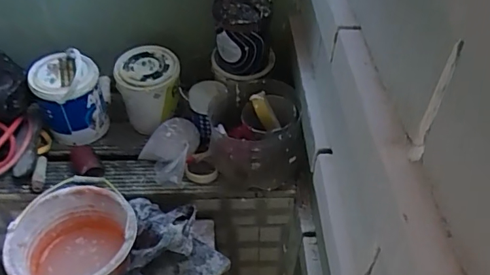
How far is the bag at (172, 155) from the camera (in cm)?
127.9
